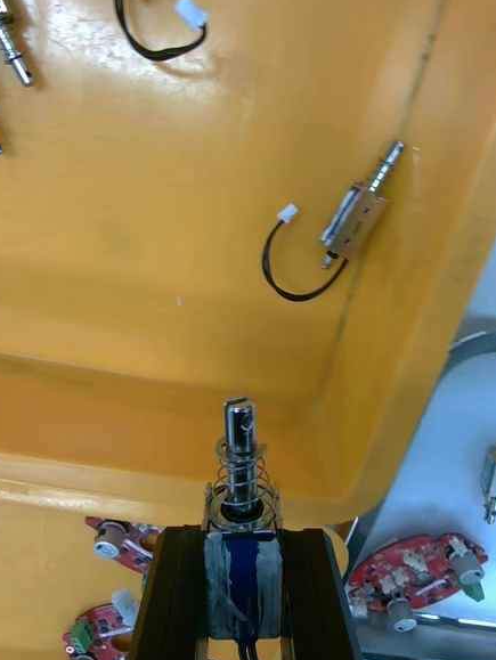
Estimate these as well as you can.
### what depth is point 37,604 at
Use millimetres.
321

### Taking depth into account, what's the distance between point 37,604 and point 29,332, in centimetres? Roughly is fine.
22

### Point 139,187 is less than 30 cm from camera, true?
Yes

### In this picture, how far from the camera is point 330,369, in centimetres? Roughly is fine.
24

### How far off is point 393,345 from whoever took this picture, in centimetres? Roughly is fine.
17

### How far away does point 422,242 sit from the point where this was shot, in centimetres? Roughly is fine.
16

